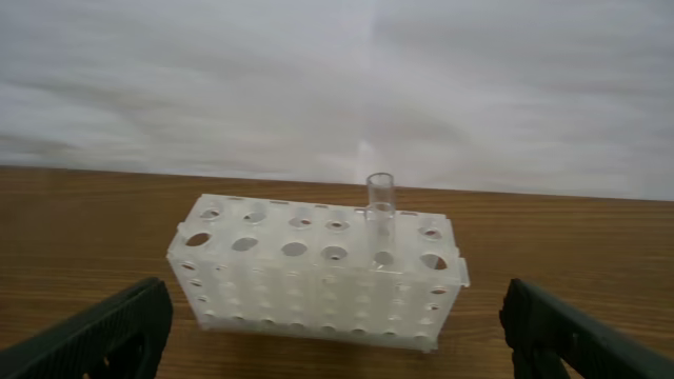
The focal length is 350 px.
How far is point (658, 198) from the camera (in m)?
0.403
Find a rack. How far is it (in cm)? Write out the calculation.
Pixel: (320, 279)
Opposite edges: (172, 238), (467, 269)
Size in pixels = sqrt((467 - 172)^2 + (269 - 238)^2) = 297 px
True size ≈ 18.8 cm
Depth = focal length * true size / size in pixels = 350 * 18.8 / 297 = 22.2 cm
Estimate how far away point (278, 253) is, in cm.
21.7
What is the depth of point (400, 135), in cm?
36.4
